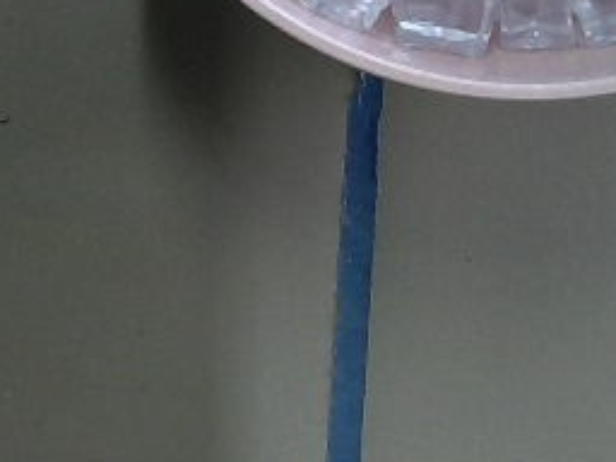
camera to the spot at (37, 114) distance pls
0.343 m
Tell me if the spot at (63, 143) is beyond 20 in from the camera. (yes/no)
no
